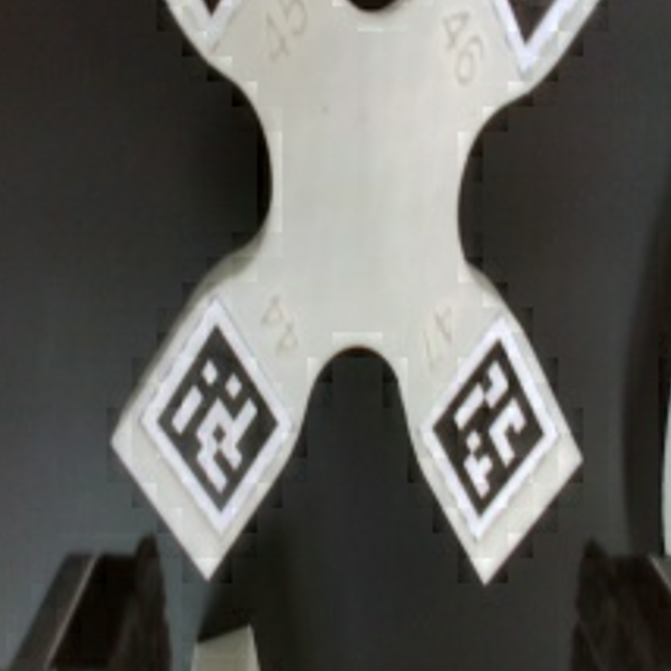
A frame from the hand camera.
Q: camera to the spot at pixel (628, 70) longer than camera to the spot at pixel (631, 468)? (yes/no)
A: no
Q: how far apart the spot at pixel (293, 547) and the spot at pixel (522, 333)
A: I get 9.0 cm.
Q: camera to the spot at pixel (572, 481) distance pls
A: 17.1 cm or so.
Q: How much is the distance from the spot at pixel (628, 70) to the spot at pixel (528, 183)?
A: It comes to 3.3 cm.
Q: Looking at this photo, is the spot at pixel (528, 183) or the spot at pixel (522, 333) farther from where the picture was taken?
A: The more distant is the spot at pixel (528, 183).
